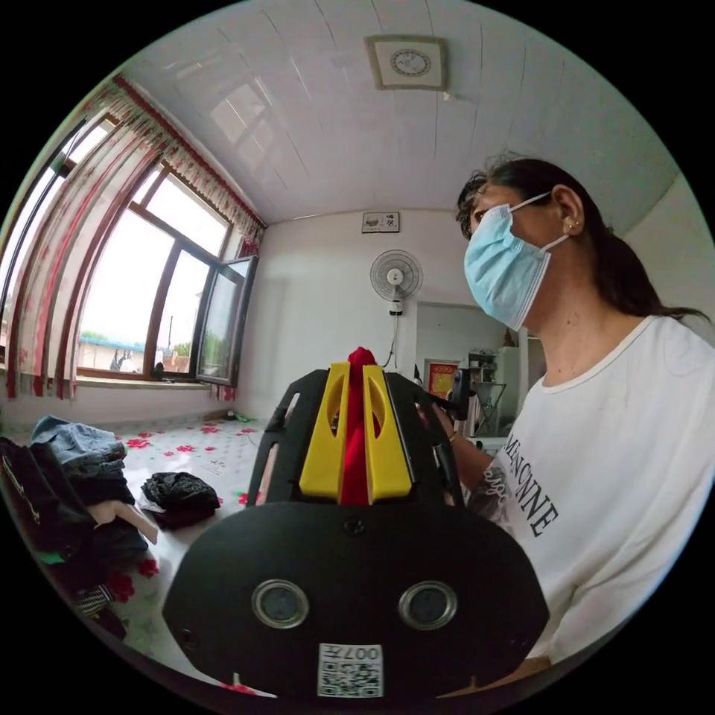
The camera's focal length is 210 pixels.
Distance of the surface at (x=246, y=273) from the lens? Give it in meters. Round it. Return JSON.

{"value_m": 2.7}

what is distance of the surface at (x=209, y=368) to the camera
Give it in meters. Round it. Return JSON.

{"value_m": 2.6}

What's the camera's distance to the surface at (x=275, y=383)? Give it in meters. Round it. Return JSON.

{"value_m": 2.8}

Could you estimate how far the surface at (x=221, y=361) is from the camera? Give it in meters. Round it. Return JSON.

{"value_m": 2.7}

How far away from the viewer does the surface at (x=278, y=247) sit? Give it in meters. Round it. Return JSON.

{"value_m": 2.9}

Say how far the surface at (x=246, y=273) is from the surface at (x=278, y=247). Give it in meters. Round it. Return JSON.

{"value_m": 0.7}

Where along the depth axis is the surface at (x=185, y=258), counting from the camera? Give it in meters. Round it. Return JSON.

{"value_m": 2.1}

